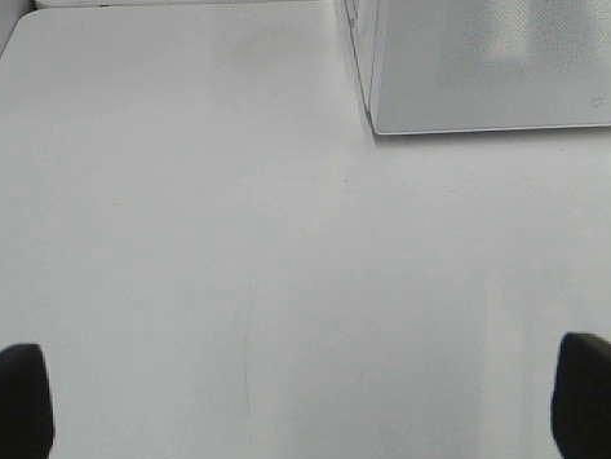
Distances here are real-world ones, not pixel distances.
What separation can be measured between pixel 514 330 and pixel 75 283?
299 millimetres

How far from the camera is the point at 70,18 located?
2.241ft

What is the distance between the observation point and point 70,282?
0.448 m

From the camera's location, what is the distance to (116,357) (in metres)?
0.408

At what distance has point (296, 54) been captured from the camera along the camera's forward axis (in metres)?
0.633

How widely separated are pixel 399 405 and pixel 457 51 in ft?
0.840

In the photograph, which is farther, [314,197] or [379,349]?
[314,197]

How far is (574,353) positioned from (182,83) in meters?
0.539

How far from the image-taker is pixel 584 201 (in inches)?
19.42

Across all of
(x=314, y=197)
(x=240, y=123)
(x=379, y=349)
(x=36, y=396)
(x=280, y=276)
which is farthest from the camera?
(x=240, y=123)

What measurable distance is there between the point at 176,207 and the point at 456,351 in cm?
23.4

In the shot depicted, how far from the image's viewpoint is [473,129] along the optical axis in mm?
530

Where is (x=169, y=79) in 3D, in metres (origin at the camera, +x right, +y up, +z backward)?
(-0.130, 0.144, -0.608)

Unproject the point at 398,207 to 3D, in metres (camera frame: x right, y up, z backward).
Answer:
(0.072, 0.017, -0.493)

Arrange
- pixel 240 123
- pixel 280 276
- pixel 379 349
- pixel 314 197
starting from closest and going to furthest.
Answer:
pixel 379 349, pixel 280 276, pixel 314 197, pixel 240 123

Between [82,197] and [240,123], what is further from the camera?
[240,123]

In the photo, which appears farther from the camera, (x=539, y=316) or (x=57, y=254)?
(x=57, y=254)

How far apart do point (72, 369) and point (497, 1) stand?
372mm

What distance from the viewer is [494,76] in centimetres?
48.9

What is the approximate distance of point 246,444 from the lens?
0.370m

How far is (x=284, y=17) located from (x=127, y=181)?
27.9 cm

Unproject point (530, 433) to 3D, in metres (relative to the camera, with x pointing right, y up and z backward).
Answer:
(0.128, -0.116, -0.373)

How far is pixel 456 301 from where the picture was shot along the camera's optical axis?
434 millimetres
